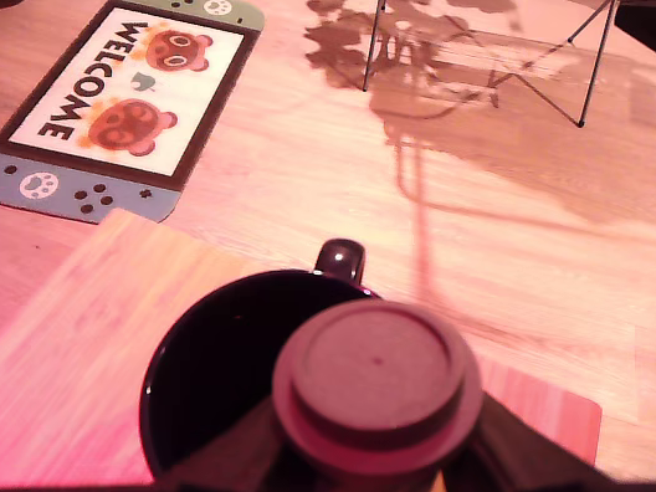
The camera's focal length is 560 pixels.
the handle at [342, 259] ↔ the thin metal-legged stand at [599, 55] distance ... 5.5 ft.
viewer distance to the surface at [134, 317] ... 0.9 ft.
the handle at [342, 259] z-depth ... 0.6 ft.
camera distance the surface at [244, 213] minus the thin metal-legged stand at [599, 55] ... -1.0 ft.
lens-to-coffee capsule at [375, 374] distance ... 0.3 ft.
